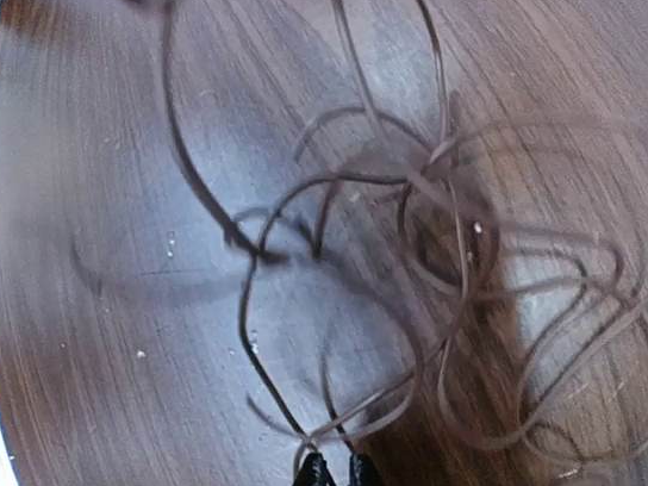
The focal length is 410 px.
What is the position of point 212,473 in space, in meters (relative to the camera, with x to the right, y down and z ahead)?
(-0.038, 0.077, 0.117)

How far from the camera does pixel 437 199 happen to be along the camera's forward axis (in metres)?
0.104

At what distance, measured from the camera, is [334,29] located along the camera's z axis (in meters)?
0.123

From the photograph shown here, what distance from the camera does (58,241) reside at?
0.162 meters

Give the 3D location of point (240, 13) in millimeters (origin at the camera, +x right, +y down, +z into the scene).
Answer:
(-33, -90, 140)

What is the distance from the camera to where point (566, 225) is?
0.299 ft

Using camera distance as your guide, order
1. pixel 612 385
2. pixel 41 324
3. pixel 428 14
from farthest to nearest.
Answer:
1. pixel 41 324
2. pixel 428 14
3. pixel 612 385

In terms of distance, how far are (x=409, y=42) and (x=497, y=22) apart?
29 millimetres

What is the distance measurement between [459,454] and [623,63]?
4.78 inches

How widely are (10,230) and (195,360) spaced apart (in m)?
0.158

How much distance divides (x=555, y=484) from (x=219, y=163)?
0.141m

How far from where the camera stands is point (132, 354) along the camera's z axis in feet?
0.444

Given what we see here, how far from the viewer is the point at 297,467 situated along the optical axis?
0.108 m

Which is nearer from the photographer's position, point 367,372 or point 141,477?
point 367,372

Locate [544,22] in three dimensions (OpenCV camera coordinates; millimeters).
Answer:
(67, -68, 98)

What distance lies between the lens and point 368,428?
0.335 ft

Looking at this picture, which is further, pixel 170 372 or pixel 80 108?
pixel 80 108

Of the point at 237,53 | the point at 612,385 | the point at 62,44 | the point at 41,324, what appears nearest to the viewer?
the point at 612,385

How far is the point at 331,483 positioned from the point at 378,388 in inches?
1.30

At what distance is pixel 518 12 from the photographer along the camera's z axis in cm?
10.2

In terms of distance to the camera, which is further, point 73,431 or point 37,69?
point 37,69

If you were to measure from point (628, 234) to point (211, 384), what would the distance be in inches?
5.13

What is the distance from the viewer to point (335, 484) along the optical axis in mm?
103
